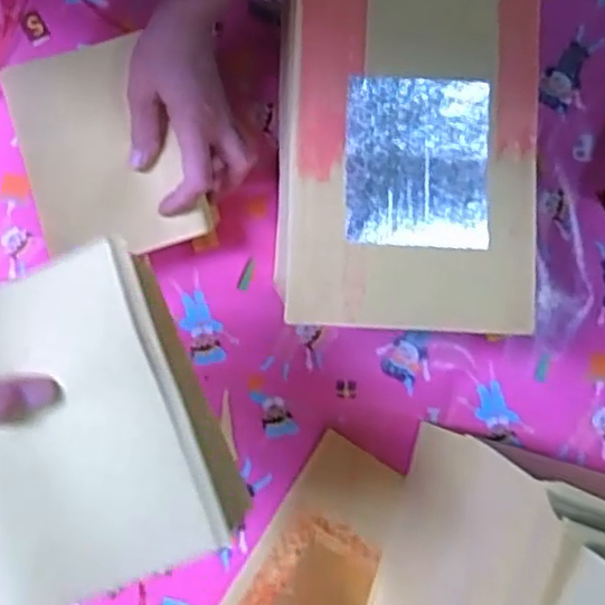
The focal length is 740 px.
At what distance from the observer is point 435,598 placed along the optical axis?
55.9cm

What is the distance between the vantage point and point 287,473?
63.0cm

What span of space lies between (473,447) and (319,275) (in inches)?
7.24

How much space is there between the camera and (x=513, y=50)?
18.52 inches

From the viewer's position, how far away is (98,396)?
15.04 inches

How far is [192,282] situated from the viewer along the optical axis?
60.0 centimetres

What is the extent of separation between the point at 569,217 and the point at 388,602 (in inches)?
12.95

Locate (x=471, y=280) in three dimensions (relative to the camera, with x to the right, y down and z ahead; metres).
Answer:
(0.103, -0.018, 0.486)

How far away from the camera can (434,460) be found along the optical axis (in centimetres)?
61.9

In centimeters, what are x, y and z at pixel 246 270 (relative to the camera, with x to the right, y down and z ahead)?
(-4.7, -2.9, 60.6)

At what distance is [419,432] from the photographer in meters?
0.635

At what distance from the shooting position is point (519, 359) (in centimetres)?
64.6

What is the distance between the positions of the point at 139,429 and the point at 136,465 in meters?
0.016

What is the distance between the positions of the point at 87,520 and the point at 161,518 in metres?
0.035

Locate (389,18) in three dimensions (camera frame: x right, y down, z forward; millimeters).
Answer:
(56, -183, 458)

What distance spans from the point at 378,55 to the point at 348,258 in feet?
0.432

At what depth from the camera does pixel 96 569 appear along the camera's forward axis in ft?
1.189
